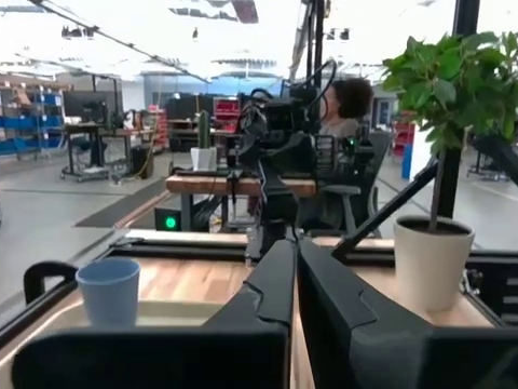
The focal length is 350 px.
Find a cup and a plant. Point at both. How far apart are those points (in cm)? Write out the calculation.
Cup: pixel (94, 275), depth: about 48.4 cm
Plant: pixel (464, 81), depth: about 50.9 cm
Difference across the image: about 59.9 cm
Depth difference = 50.9 - 48.4 = 2.5 cm
Total distance = sqrt(difference across the image^2 + depth difference^2) = sqrt(59.9^2 + 2.5^2) = 60.0 cm
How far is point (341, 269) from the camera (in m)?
0.084
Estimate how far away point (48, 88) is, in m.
5.471
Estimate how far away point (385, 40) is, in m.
4.626
